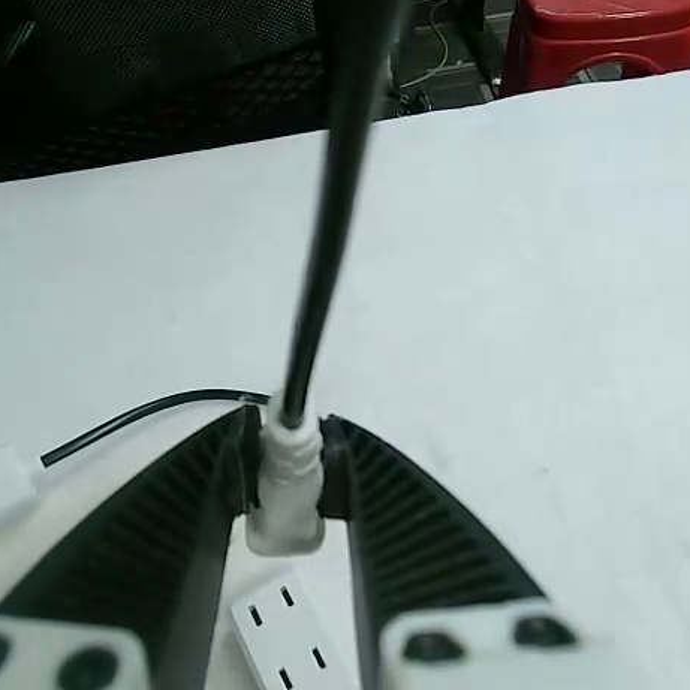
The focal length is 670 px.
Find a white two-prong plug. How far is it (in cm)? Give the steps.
Location: (283, 500)
Opposite edges: (258, 475), (322, 475)
Size in pixels = 322 − 258 = 64 px
Actual size ≈ 1.2 cm
Distance from the camera = focal length × actual size / size in pixels = 670 × 1.2 / 64 = 12.6 cm
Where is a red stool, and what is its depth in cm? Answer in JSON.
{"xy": [603, 9], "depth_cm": 72.7}
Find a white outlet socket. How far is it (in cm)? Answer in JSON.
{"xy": [283, 639], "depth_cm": 22.5}
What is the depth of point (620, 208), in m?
0.358
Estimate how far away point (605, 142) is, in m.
0.393
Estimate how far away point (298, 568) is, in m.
0.261
